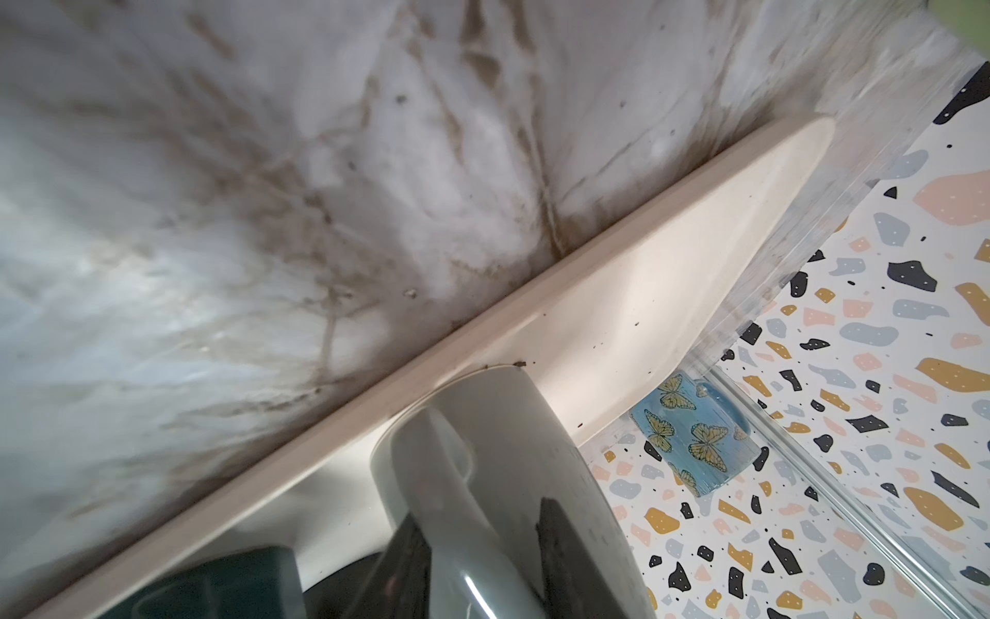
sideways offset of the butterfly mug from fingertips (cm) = 22 right
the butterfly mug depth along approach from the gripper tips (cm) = 23
